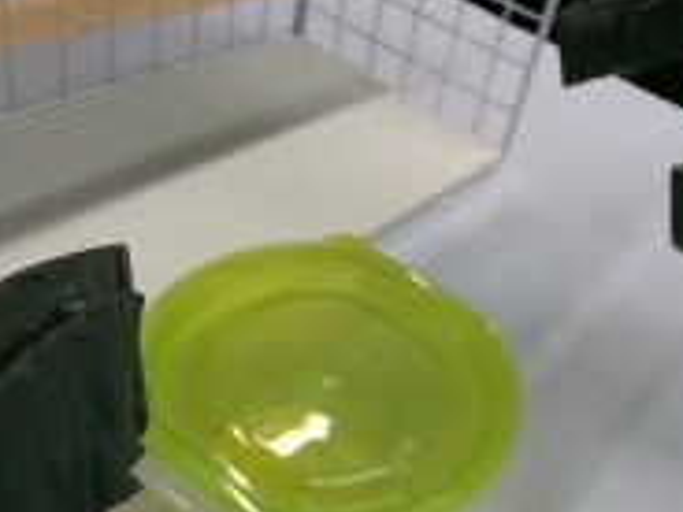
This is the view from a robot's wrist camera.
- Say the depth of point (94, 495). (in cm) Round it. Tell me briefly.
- The range from the camera to point (94, 495) is 9 cm.
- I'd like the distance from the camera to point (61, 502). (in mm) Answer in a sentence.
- In this image, the depth of point (61, 502) is roughly 79 mm.
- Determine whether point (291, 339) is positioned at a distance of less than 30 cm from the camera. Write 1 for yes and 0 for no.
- 1
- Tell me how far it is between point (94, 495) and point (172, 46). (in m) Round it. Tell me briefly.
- As the crow flies, point (94, 495) to point (172, 46) is 0.40 m.
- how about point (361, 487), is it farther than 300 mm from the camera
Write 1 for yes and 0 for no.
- 0
